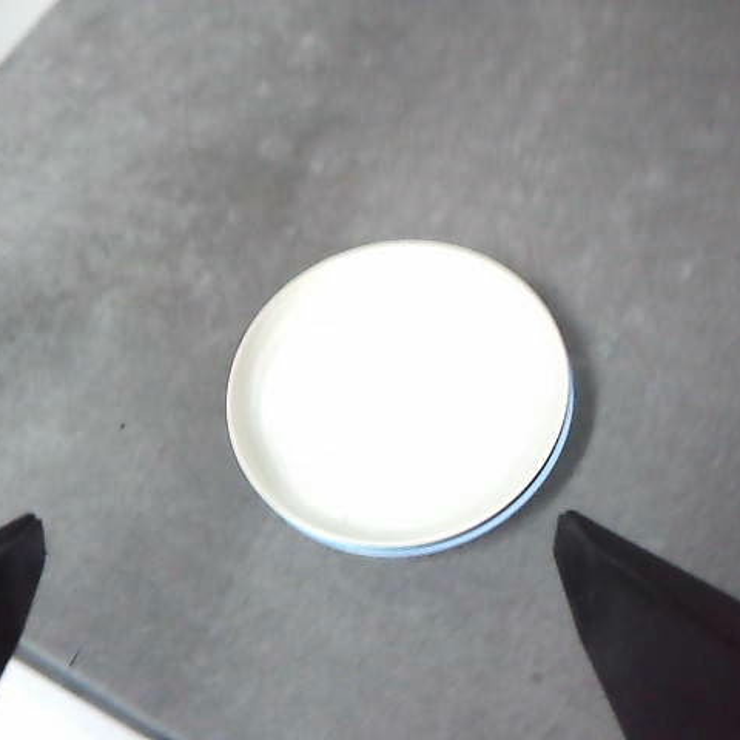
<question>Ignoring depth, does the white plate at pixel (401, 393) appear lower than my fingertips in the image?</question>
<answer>no</answer>
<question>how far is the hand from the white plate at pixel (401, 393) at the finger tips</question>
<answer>32.2 centimetres</answer>
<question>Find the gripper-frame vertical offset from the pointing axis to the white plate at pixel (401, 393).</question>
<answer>down: 10.2 centimetres</answer>
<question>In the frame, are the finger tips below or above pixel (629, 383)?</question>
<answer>below</answer>
